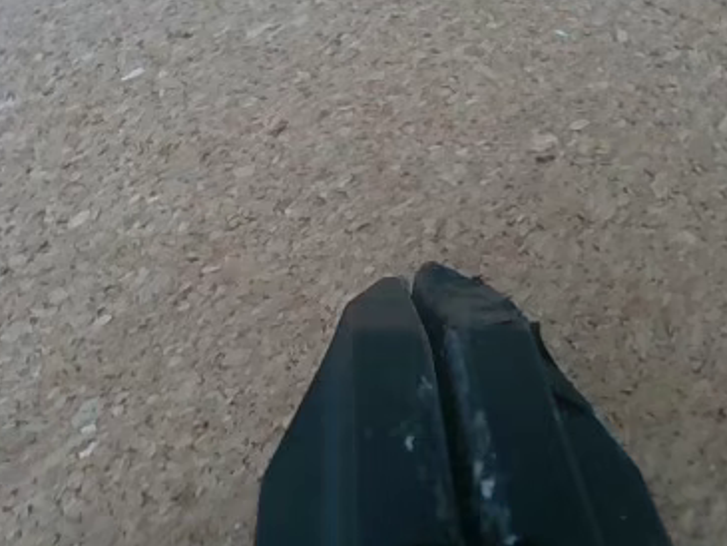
The range from the camera to point 457,371 is 0.076 metres.
In terms of distance to the camera, between point 84,373 and point 574,62 the larger belongs to point 574,62.
The camera's distance to point 504,439 comes out to 0.067 metres.
Relative to the camera, point 74,34 sits at a depth of 0.156 metres.
The camera's distance to point 297,262 comes out to 0.116 metres.
The distance from the camera to point 68,172 is 0.133 metres.
A string stretched from point 574,62 to point 68,172 would measure 0.089 metres.
